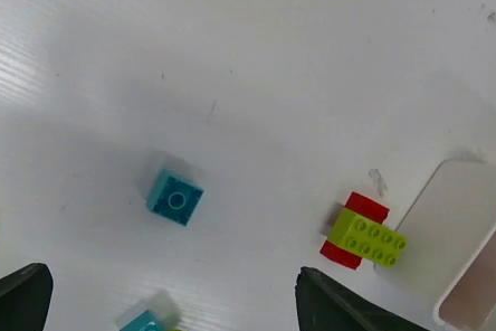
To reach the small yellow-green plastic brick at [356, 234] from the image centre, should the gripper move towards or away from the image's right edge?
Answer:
towards
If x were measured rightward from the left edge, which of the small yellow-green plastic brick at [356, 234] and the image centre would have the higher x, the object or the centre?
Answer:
the object
